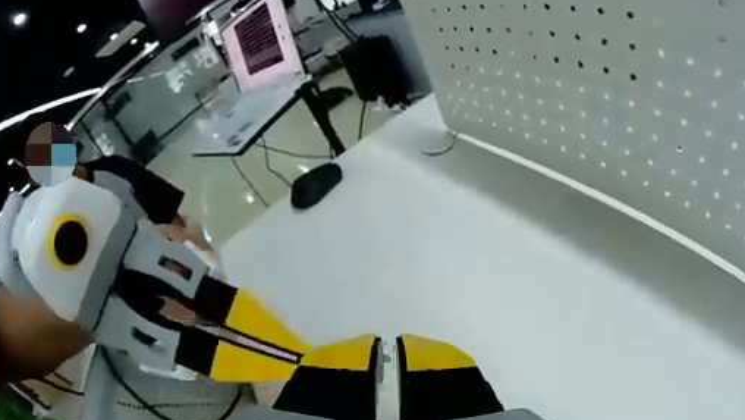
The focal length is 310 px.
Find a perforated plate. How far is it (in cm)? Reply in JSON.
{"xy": [615, 33], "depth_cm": 16.7}
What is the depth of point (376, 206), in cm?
42.7
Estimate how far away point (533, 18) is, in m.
0.226
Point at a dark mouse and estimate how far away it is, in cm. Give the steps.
Location: (316, 184)
Endpoints: (291, 201), (340, 169)
Span in pixels = √((340 − 291)² + (201 − 169)²) = 59 px
Real span ≈ 9.6 cm
Depth = focal length × real span ÷ span in pixels = 310 × 9.6 ÷ 59 = 50.4 cm
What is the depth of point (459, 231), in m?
0.341
